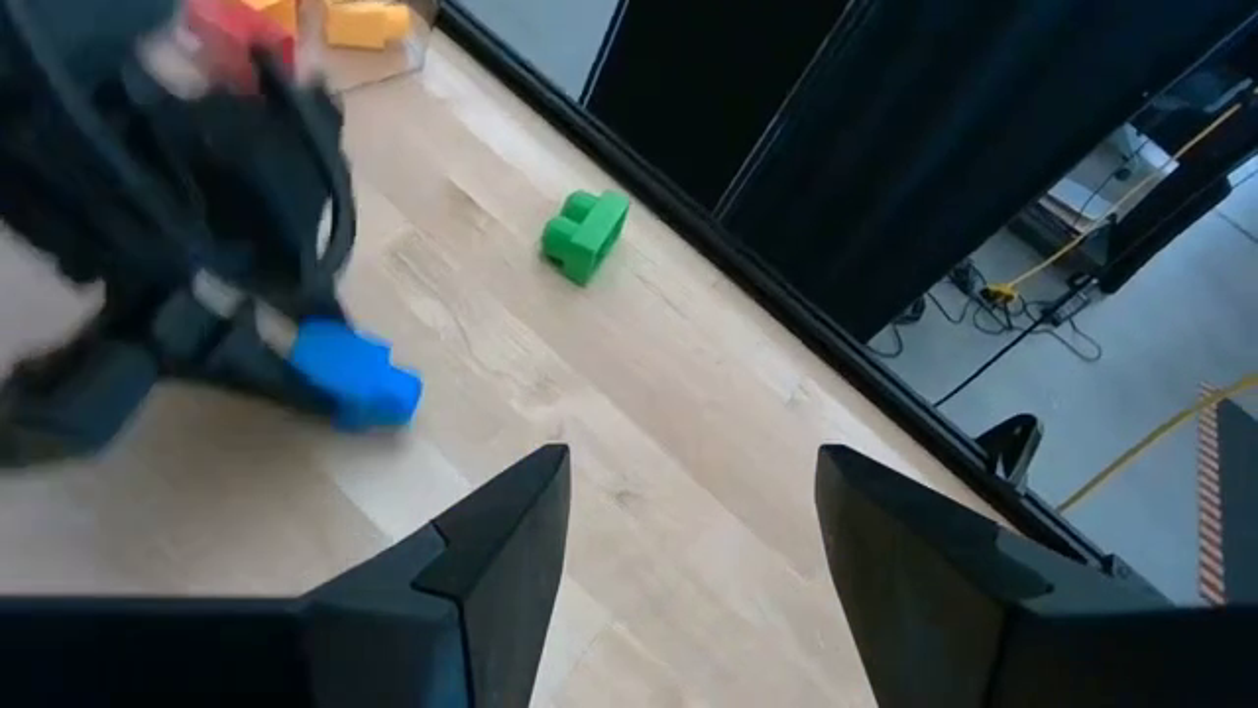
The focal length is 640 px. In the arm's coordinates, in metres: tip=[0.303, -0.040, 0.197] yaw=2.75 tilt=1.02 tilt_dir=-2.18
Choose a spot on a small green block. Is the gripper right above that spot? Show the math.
Small green block: pixel (582, 233)
Where the gripper would land: (500, 672)
Gap right in the image ≈ 0.017 m
Gap up in the image ≈ 0.250 m
Image right, in the arm's axes = (cos(yaw), sin(yaw)) = (cos(2.75), sin(2.75)) = (-0.924, 0.382)
Image up, in the arm's axes = (-sin(yaw), cos(yaw)) = (-0.382, -0.924)
Move = gap right * image right + gap up * image up = 0.017 * (-0.924, 0.382) + 0.250 * (-0.382, -0.924) = (-0.111, -0.225) m
Goal = tip + move = (0.303, -0.040) + (-0.111, -0.225) = (0.192, -0.265) m
Length of the move = sqrt((-0.111)^2 + (-0.225)^2) = 0.251 m
Lined up (within 0.02 m)? 0.251 >= 0.02, so no
